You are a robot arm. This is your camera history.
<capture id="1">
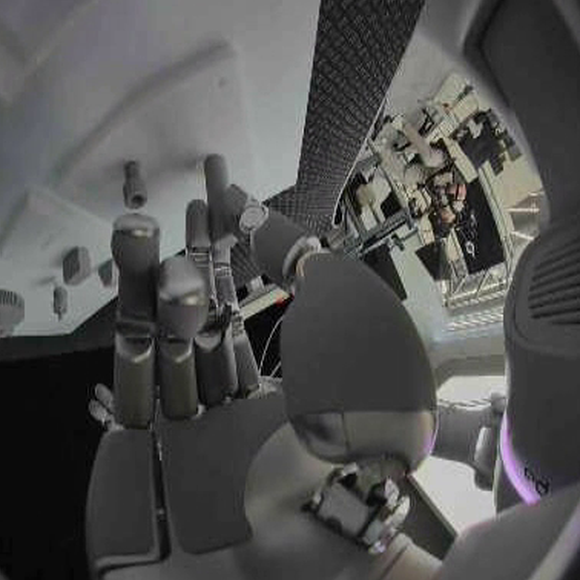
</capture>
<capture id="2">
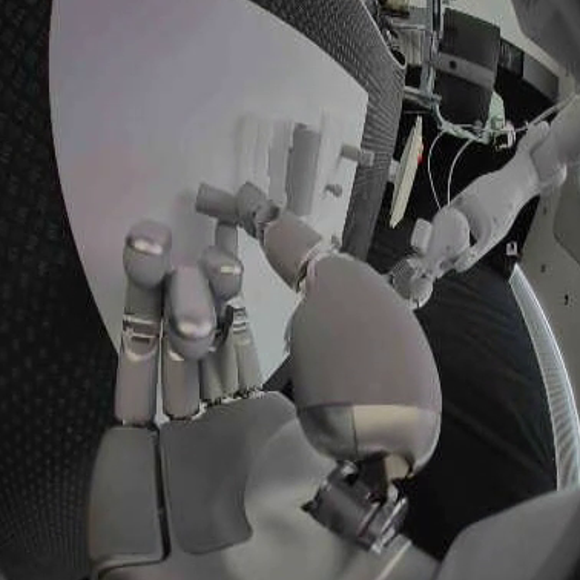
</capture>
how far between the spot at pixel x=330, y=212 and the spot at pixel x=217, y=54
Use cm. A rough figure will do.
23
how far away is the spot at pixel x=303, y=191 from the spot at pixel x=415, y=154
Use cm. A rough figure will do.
157
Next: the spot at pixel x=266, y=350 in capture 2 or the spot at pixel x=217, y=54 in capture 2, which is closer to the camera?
spot at pixel x=217, y=54 in capture 2
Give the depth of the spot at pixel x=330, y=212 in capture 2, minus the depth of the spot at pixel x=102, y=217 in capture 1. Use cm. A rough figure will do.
20
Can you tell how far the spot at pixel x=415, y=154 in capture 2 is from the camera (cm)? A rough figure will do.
123
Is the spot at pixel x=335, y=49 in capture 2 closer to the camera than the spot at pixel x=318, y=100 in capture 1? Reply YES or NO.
NO.
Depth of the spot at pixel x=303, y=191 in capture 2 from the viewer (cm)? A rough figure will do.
16
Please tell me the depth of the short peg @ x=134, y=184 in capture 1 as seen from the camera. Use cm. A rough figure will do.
8
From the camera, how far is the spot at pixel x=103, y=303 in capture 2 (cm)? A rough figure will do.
9
